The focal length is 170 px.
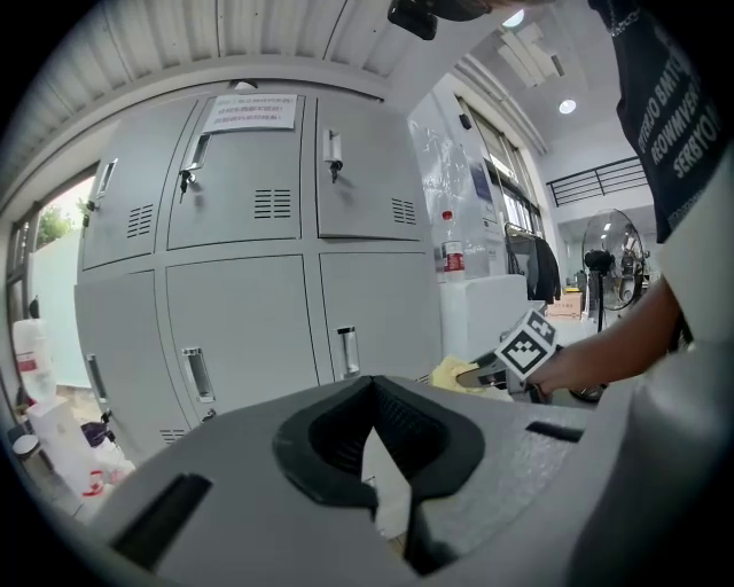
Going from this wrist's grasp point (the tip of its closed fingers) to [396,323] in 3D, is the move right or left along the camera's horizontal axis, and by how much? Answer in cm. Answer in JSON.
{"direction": "right", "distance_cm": 5.7}

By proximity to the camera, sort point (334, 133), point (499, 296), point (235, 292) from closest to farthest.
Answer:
point (235, 292) → point (334, 133) → point (499, 296)

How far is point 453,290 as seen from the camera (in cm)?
42.9

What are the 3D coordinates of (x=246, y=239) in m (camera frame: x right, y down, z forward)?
(-0.218, -0.095, 0.267)

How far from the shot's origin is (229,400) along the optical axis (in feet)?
0.80

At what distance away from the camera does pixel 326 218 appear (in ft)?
1.04

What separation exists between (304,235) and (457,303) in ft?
1.30

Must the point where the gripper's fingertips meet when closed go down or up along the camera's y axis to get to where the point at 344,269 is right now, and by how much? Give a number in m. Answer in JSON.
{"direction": "up", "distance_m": 0.096}

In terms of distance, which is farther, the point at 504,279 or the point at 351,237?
the point at 504,279

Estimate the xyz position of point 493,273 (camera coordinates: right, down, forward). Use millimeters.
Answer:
(1156, -167, 1381)

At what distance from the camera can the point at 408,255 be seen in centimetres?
40.3

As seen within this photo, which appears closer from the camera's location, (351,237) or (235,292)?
(235,292)

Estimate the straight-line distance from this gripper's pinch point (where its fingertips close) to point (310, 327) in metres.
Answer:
0.23

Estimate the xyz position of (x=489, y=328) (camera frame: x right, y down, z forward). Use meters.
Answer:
(0.356, 0.108, 0.441)

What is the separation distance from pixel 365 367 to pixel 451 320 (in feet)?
0.86

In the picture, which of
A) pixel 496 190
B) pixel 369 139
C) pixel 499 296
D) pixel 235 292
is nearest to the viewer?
pixel 235 292

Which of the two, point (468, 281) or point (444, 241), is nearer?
point (468, 281)

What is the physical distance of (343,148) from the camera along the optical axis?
13.03 inches

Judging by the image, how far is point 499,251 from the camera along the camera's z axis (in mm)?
1408

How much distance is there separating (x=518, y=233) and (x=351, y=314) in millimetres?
1993

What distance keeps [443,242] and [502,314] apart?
310 mm

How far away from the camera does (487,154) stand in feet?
6.80

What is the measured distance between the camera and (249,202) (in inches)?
10.51

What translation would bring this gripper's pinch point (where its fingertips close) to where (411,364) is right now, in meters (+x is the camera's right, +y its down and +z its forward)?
(0.099, 0.125, 0.291)

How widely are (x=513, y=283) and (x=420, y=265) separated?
0.41m

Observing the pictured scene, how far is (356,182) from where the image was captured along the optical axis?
1.125 ft

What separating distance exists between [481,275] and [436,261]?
27.8 cm
